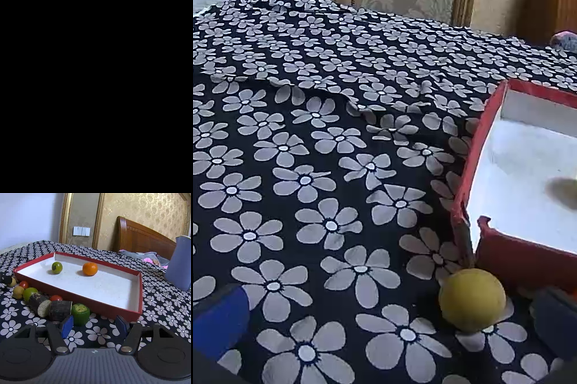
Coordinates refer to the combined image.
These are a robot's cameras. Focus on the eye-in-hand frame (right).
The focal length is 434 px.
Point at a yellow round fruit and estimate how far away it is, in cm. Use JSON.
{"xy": [472, 299], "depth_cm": 16.0}
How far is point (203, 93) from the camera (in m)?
0.326
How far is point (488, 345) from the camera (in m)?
0.164
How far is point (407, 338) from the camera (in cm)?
15.4
